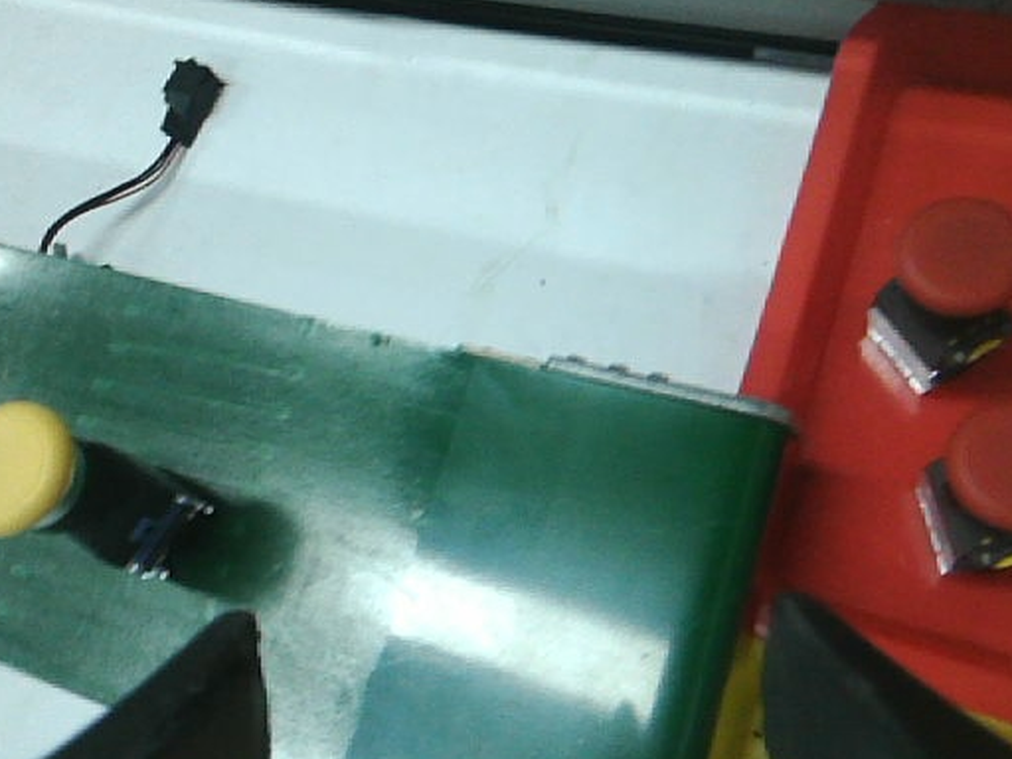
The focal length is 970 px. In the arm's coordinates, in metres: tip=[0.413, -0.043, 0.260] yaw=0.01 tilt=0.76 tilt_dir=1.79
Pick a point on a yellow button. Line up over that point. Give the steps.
Yellow button: pixel (10, 465)
Going straight down, the gripper lands at: (652, 747)
Gap right in the image ≈ -0.163 m
Gap up in the image ≈ 0.076 m
Image right, in the arm's axes = (cos(yaw), sin(yaw)) = (cos(0.01), sin(0.01)) = (1.000, 0.010)
Image up, in the arm's axes = (-sin(yaw), cos(yaw)) = (-0.010, 1.000)
Move = gap right × image right + gap up × image up = -0.163 × (1.000, 0.010) + 0.076 × (-0.010, 1.000) = (-0.164, 0.074) m
Target = tip + move = (0.413, -0.043) + (-0.164, 0.074) = (0.249, 0.031) m
Length of the move = √((-0.164)² + 0.074²) = 0.180 m
Lined up before the move (within 0.02 m)? 0.180 ≥ 0.02, so no
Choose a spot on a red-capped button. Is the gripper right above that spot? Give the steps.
Red-capped button: pixel (963, 246)
Going straight down, the gripper lands at: (652, 747)
Gap right in the image ≈ 0.103 m
Gap up in the image ≈ 0.138 m
Image right, in the arm's axes = (cos(yaw), sin(yaw)) = (cos(0.01), sin(0.01)) = (1.000, 0.010)
Image up, in the arm's axes = (-sin(yaw), cos(yaw)) = (-0.010, 1.000)
Move = gap right × image right + gap up × image up = 0.103 × (1.000, 0.010) + 0.138 × (-0.010, 1.000) = (0.102, 0.139) m
Target = tip + move = (0.413, -0.043) + (0.102, 0.139) = (0.515, 0.096) m
Length of the move = √(0.102² + 0.139²) = 0.172 m
Lined up (within 0.02 m)? 0.172 ≥ 0.02, so no
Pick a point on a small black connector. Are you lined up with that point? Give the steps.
Small black connector: pixel (190, 93)
Going straight down, the gripper lands at: (652, 747)
Gap right in the image ≈ -0.201 m
Gap up in the image ≈ 0.304 m
Image right, in the arm's axes = (cos(yaw), sin(yaw)) = (cos(0.01), sin(0.01)) = (1.000, 0.010)
Image up, in the arm's axes = (-sin(yaw), cos(yaw)) = (-0.010, 1.000)
Move = gap right × image right + gap up × image up = -0.201 × (1.000, 0.010) + 0.304 × (-0.010, 1.000) = (-0.204, 0.302) m
Target = tip + move = (0.413, -0.043) + (-0.204, 0.302) = (0.209, 0.259) m
Length of the move = √((-0.204)² + 0.302²) = 0.364 m
Lined up (within 0.02 m)? 0.364 ≥ 0.02, so no
